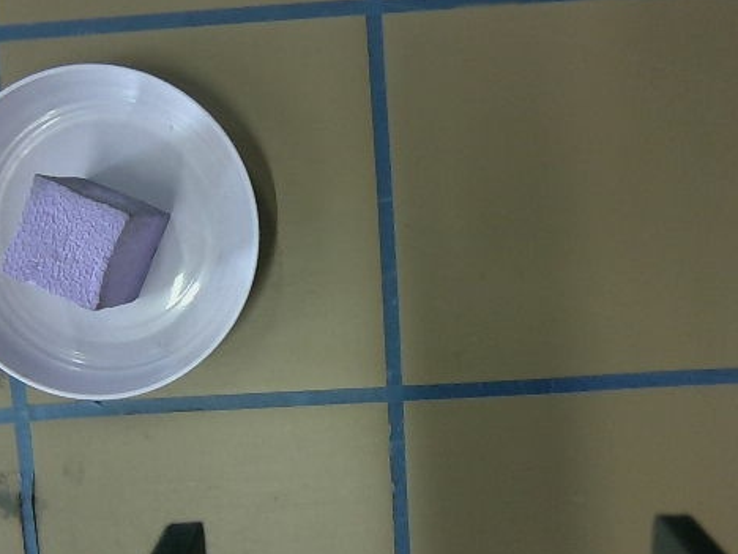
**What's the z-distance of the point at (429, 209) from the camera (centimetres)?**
44.5 cm or so.

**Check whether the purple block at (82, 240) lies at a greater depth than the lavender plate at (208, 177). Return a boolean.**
False

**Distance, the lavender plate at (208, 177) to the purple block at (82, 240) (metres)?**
Roughly 0.089 m in a straight line.

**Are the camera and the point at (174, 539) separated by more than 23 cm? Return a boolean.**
False

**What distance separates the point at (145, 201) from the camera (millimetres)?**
The point at (145, 201) sits about 448 mm away.

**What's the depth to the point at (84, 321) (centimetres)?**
Roughly 45.6 cm.

